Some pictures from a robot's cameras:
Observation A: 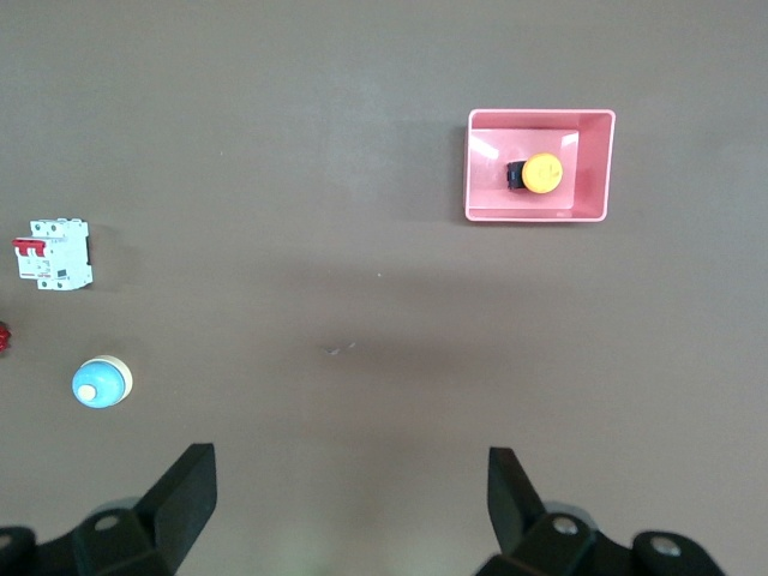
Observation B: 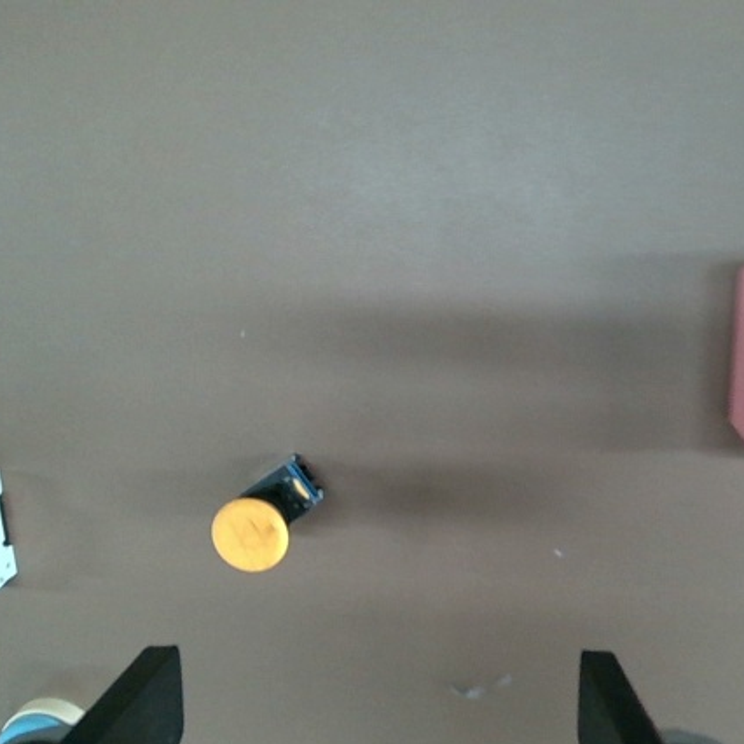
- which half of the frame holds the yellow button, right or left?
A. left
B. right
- A.
